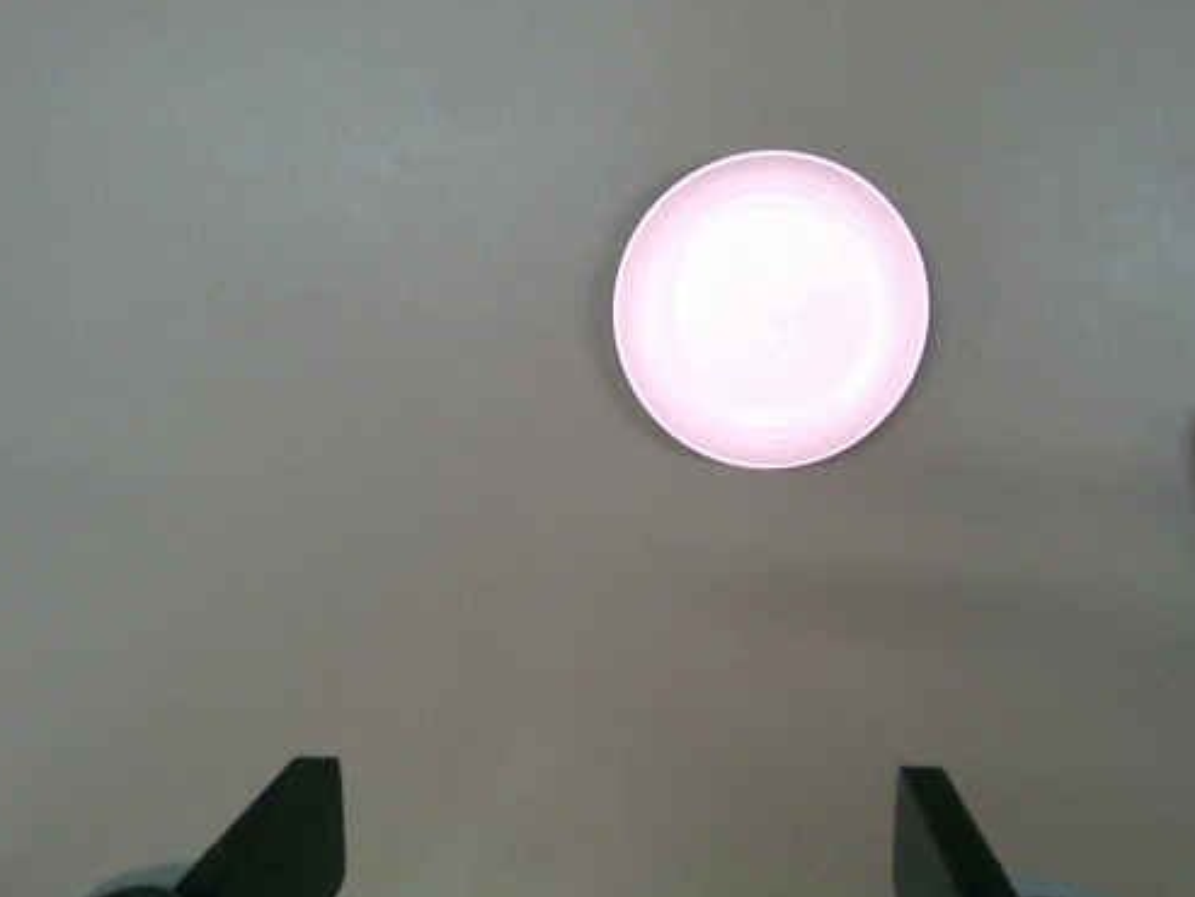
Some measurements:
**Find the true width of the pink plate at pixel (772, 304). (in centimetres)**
roughly 19.9 centimetres

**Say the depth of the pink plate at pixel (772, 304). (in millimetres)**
roughly 607 millimetres

